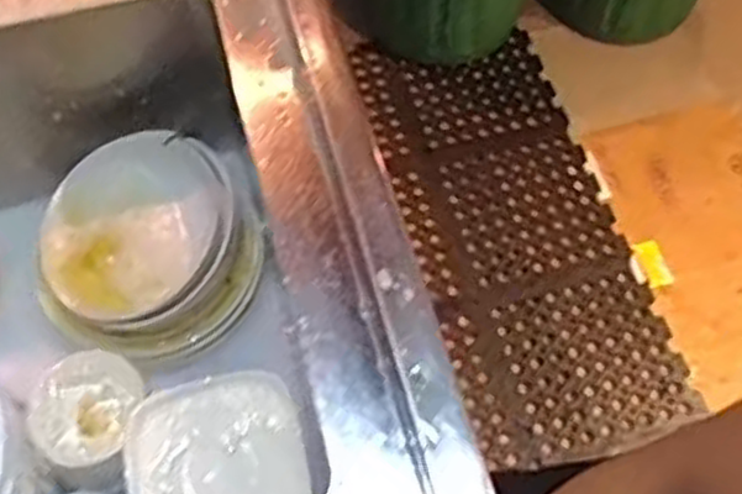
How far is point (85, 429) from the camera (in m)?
0.870
